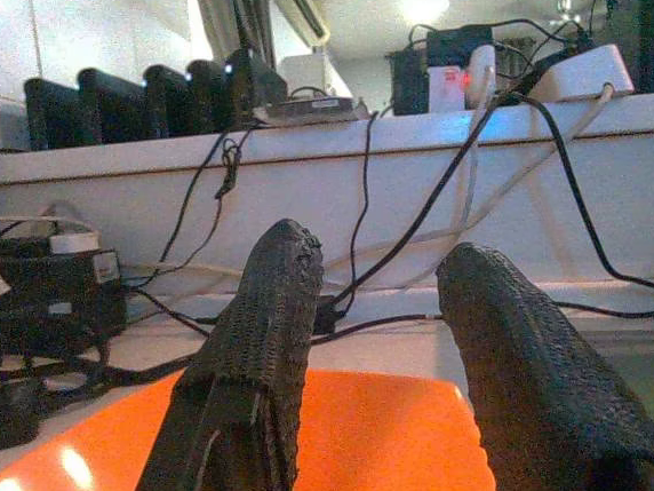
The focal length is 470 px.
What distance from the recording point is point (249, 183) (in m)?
0.57

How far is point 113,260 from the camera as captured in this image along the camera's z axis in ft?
1.91

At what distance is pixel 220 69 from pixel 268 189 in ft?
0.65

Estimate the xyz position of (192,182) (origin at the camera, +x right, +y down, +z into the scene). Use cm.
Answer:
(-16.5, -7.7, 57.1)

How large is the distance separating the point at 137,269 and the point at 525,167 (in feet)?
1.62

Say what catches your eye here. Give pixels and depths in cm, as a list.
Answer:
- orange plate (364, 446): 22.6 cm

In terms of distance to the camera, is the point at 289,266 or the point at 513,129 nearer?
the point at 289,266

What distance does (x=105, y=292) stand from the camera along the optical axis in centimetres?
56.4

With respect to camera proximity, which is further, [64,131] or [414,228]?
[64,131]

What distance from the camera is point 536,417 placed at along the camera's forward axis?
0.199ft

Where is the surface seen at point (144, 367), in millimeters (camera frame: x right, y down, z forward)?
(-182, 122, 466)

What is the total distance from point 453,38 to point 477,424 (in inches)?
22.20

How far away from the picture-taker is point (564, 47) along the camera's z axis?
0.49m

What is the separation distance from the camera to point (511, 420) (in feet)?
0.22

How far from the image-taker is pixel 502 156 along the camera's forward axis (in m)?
0.50

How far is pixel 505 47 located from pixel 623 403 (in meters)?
0.58

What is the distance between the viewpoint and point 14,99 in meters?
0.71

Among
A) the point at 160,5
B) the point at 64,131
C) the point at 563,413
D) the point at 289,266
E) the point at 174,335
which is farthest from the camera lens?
the point at 160,5
